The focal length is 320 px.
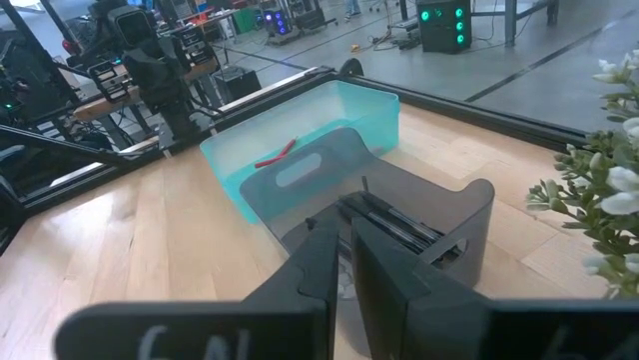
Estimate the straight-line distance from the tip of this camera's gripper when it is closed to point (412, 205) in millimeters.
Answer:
224

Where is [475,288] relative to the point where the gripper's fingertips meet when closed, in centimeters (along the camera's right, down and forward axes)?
(10.9, 6.6, 13.9)

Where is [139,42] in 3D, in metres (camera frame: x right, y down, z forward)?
(-0.289, -0.217, 0.512)

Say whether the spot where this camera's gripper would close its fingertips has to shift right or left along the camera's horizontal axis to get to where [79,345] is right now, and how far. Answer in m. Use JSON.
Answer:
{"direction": "left", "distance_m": 0.037}

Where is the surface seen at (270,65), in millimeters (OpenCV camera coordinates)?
(-616, -1380, 3963)

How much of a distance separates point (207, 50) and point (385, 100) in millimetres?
354

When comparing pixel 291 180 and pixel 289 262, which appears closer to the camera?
pixel 289 262

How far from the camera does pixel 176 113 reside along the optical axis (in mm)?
672

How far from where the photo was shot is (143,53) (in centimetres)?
50.8

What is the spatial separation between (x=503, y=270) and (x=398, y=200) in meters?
0.11

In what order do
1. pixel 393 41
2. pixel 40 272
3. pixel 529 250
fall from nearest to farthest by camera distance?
pixel 529 250 → pixel 40 272 → pixel 393 41

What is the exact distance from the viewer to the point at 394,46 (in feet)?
13.61

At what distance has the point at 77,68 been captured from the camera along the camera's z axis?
1.675ft

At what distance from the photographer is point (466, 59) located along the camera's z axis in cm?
313.6

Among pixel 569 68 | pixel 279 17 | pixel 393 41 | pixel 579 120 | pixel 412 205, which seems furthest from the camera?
pixel 279 17

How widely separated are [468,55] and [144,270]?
356.3 centimetres

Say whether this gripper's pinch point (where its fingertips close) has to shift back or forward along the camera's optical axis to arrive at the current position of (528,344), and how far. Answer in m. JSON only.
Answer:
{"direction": "back", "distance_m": 0.074}

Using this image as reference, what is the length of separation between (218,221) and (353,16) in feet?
17.28

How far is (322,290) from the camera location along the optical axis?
6.0cm

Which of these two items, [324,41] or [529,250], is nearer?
[529,250]

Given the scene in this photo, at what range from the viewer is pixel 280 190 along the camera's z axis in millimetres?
357

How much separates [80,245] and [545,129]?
0.65 metres

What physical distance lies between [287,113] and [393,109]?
0.20 metres

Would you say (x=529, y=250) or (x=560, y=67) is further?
(x=560, y=67)

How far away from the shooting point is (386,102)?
0.46m

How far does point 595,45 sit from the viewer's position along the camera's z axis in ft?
8.40

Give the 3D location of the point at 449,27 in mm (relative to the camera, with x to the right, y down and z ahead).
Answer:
(1349, -1568, 3350)
